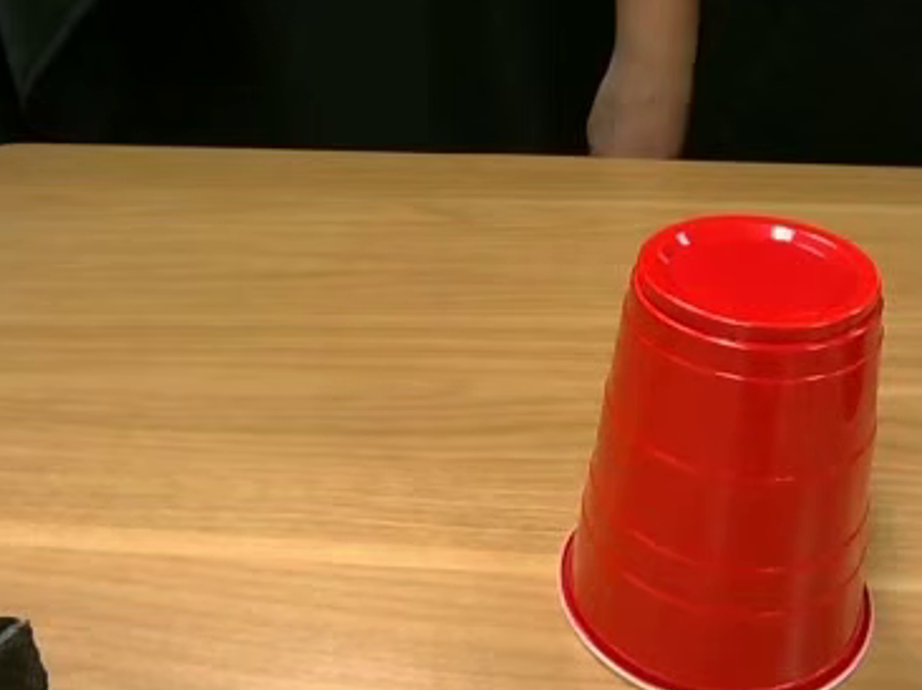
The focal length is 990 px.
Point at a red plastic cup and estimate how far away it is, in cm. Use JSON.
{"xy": [721, 545], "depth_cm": 25.1}
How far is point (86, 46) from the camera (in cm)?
65.6
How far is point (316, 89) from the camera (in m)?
0.653
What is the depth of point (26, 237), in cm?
52.5
